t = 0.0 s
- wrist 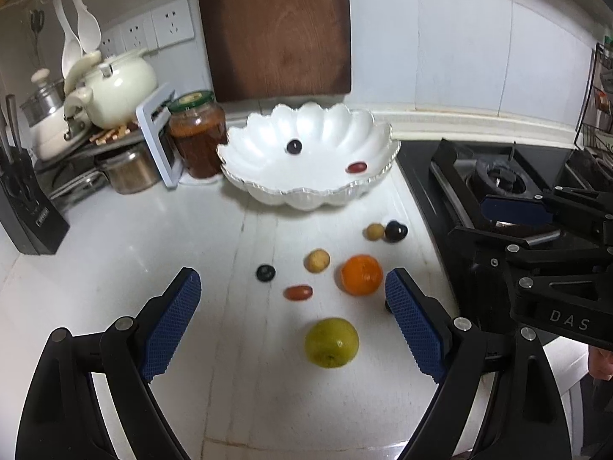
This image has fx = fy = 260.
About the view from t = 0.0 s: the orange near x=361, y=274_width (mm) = 47
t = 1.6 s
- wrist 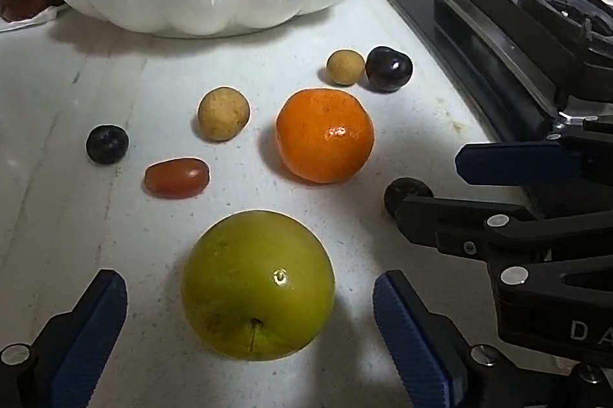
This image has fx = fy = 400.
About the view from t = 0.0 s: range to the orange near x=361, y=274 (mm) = 251
